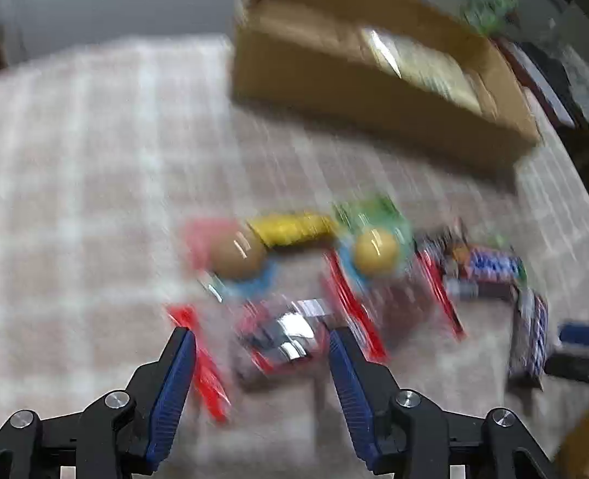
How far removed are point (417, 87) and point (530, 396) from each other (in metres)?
0.236

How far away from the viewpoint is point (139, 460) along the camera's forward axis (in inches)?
2.28

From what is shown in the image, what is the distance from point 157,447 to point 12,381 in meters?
0.113

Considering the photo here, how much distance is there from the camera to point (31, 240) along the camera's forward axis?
13.7cm

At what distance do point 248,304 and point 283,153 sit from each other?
97mm

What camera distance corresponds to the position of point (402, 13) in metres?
0.278

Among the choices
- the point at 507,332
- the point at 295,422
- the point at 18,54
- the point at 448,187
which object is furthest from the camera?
the point at 18,54

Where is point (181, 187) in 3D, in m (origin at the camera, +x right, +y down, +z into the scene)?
(-0.061, -0.029, 0.175)

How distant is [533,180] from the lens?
30.0 centimetres

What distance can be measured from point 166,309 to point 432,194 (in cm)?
19.4

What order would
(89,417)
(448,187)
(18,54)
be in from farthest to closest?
(18,54), (448,187), (89,417)

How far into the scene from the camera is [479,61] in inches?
11.68

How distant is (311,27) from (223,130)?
0.518 ft

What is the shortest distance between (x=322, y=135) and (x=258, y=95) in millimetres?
51

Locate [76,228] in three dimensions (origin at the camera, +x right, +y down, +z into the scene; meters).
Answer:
(-0.112, -0.007, 0.148)

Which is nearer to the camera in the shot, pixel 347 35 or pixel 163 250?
pixel 163 250

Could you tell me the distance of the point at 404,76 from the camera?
17.7 cm

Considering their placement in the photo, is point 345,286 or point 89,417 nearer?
point 89,417

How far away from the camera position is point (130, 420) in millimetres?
66

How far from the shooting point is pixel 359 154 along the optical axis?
224mm

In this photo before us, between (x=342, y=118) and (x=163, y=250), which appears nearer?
(x=163, y=250)

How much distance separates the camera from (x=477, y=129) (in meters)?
0.209

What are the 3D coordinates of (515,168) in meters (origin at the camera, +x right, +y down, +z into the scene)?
(0.234, -0.075, 0.293)
